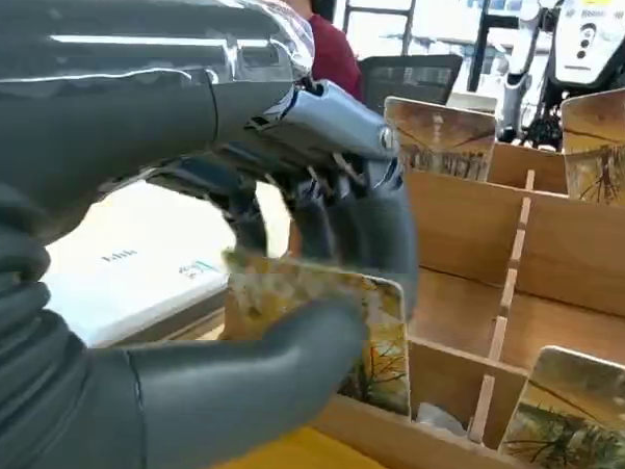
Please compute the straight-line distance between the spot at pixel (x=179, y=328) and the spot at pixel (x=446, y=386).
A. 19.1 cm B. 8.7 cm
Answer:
A
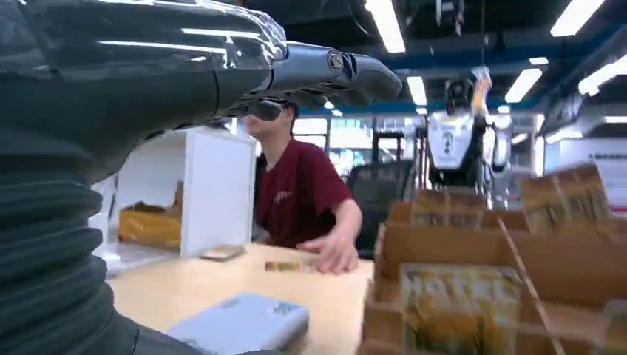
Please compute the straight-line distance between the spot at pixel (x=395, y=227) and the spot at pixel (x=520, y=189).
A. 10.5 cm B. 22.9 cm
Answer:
A
